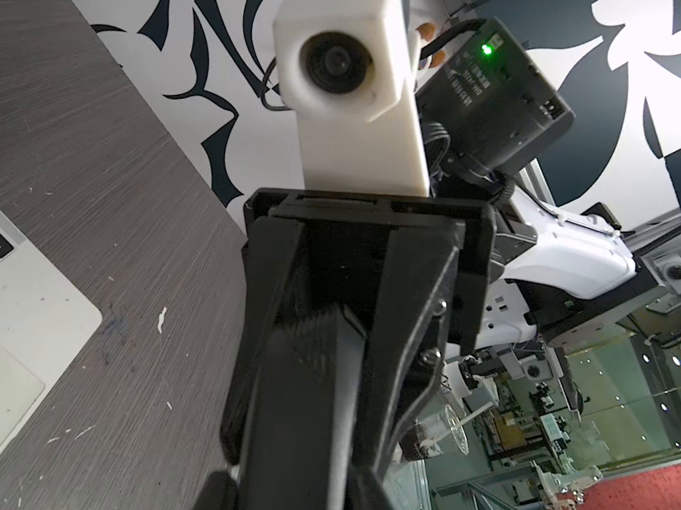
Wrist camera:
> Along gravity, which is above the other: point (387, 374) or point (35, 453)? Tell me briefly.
It's point (387, 374).
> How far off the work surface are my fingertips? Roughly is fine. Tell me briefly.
I'd estimate 27 centimetres.
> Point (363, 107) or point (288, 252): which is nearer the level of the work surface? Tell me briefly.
It's point (288, 252).
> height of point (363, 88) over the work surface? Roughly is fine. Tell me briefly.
It's 32 centimetres up.
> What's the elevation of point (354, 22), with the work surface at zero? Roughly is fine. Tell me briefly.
Its height is 32 centimetres.
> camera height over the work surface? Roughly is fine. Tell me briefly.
It's 33 centimetres up.
